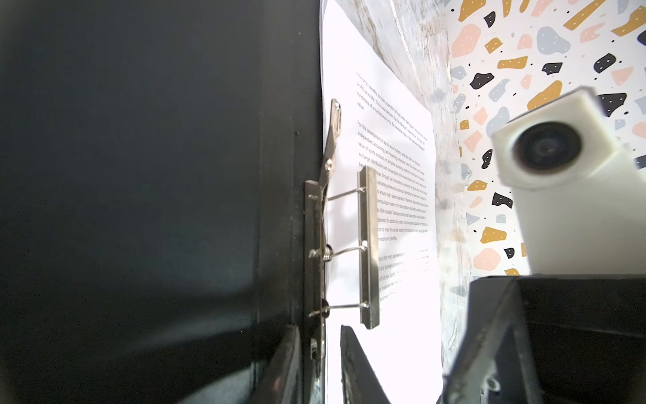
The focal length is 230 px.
The remaining forward travel before the fingers are even with the sheet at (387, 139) is 0.13 m.
Centering the claw on the sheet means moving it 0.06 m to the right and 0.05 m up.
